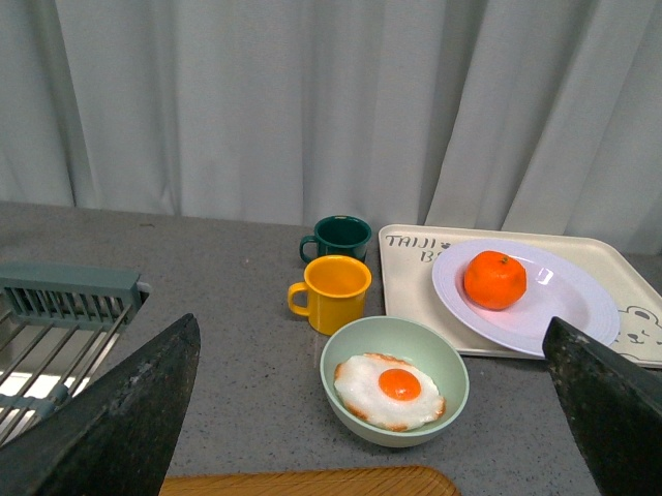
1. Checking: how far is pixel (306, 116) from my camera right now? Report lengths in centimetres.
60.6 cm
2. How far is it from pixel (555, 332) over to pixel (166, 427)? Report lengths in centimetres.
8.8 cm
3. Report the depth value at pixel (623, 428). Report lengths in centimetres.
7.5 cm
